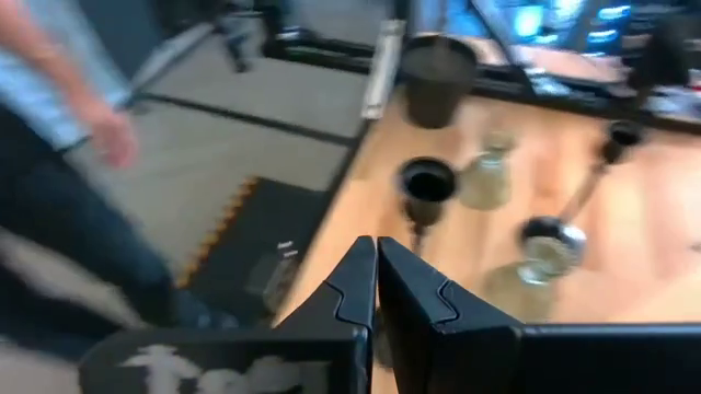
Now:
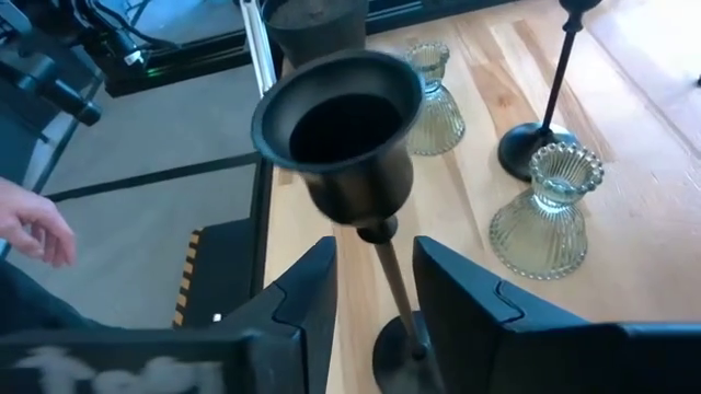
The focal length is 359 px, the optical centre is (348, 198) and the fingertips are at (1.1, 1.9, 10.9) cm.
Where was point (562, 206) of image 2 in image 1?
[537, 280]
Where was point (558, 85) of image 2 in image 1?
[584, 202]
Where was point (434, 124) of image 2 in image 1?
[484, 187]
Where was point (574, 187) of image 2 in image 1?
[550, 272]
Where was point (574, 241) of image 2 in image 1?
[540, 309]
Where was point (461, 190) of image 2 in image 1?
[480, 241]
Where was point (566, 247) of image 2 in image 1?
[534, 311]
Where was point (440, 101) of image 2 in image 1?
[496, 173]
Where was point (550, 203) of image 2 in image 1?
[529, 275]
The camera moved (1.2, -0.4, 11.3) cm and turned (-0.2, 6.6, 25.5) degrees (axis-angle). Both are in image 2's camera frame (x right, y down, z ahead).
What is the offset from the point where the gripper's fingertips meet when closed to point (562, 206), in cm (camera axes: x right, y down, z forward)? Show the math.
Match in image 1: (537, 280)
Lens distortion: small
Without the rotation = (537, 280) rotated by (0.2, -6.6, -25.5) degrees = (503, 199)
Disparity in x = 503 - 562 = -59 px
Pixels from centre = 503 - 348 = 155 px
Depth = (focal length * move right - pixels from centre * move ahead) / disparity = (359 * 1.2 - 155 * 11.3) / (-59) = (430.8 - 1751.5) / (-59) = -1320.7 / (-59) = 22.4 cm
Right of the camera = (x - centre x) * depth / focal length = (562 - 348) * 22.4 / 359 = 13.4 cm
Down from the camera = (y - centre y) * depth / focal length = (206 - 198) * 22.4 / 359 = 0.5 cm
From the fingertips = (right, down, depth) - fingertips = (13.4, 0.5, 22.4) - (1.1, 1.9, 10.9) = (12.3, -1.4, 11.5) cm
If I closed now, would that point be between the fingertips? no
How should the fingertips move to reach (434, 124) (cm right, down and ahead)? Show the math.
Match in image 1: (484, 187)
Lens distortion: small
Without the rotation = (484, 187) rotated by (0.2, -6.6, -25.5) degrees = (422, 139)
Disparity in y = 139 - 124 = 15 px
Pixels from centre = 139 - 198 = -59 px
Depth = (focal length * move down - pixels from centre * move ahead) / disparity = (359 * (-0.4) - (-59) * 11.3) / 15 = (-143.6 - (-666.7)) / 15 = 523.1 / 15 = 34.9 cm
Right of the camera = (x - centre x) * depth / focal length = (434 - 348) * 34.9 / 359 = 8.4 cm
Down from the camera = (y - centre y) * depth / focal length = (124 - 198) * 34.9 / 359 = -7.2 cm
From the fingertips = (right, down, depth) - fingertips = (8.4, -7.2, 34.9) - (1.1, 1.9, 10.9) = (7.3, -9.1, 24.0) cm
If I closed now, would that point be between the fingertips? no
